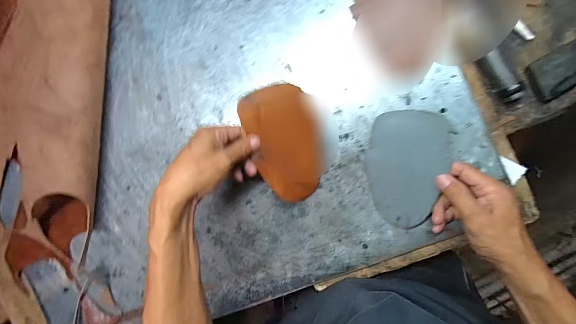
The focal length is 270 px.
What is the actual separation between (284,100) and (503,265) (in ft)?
1.01

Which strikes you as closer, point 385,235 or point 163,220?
point 163,220

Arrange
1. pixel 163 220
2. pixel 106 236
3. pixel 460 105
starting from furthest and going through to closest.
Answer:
pixel 106 236
pixel 460 105
pixel 163 220

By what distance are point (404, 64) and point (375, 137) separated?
0.335 feet

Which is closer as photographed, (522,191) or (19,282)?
(522,191)

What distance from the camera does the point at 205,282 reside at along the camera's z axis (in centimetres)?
43.5

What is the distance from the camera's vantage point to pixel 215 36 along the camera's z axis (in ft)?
1.28

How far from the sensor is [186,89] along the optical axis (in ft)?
1.33

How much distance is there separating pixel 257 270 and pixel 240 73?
300 mm

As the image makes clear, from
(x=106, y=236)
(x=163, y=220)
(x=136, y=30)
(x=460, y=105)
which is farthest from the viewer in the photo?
(x=106, y=236)

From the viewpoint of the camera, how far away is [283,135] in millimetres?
363

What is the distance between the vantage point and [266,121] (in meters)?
0.35

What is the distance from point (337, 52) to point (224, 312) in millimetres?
429

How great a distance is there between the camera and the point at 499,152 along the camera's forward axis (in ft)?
1.16

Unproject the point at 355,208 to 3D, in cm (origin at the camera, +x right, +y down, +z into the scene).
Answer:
(9.6, 6.7, 39.0)

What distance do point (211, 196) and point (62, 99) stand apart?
23.8cm

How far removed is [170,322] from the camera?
0.27 meters

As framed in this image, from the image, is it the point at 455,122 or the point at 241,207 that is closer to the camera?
the point at 455,122

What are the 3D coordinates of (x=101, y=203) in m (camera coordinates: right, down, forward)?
(-0.306, 0.068, 0.444)

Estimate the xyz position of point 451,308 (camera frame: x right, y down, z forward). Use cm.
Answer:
(19.4, 17.3, 32.1)

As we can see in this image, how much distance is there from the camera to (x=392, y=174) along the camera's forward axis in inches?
14.59

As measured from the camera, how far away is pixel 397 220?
375mm

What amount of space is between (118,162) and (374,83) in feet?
1.34
